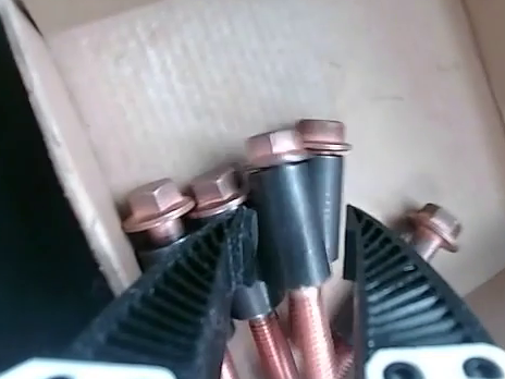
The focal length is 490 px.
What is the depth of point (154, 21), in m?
0.152
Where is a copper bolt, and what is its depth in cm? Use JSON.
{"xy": [158, 205], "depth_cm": 13.8}
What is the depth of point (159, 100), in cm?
15.2
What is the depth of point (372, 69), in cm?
17.8
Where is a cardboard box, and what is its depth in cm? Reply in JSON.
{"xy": [385, 7], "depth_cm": 18.0}
